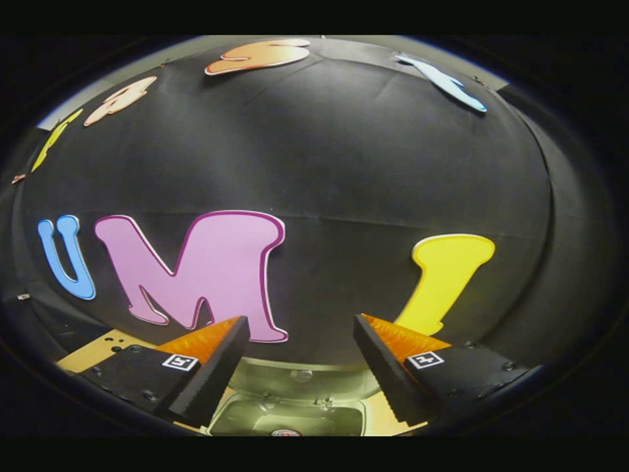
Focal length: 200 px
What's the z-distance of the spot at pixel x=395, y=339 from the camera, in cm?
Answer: 9 centimeters.
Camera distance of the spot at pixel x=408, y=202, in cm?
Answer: 22 centimeters, roughly.
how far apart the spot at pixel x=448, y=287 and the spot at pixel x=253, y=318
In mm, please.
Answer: Around 331 millimeters, point to point.
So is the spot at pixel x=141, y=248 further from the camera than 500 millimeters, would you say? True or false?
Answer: false
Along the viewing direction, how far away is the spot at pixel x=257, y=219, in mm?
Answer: The depth is 226 millimeters.
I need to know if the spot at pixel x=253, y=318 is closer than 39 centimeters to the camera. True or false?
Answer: true
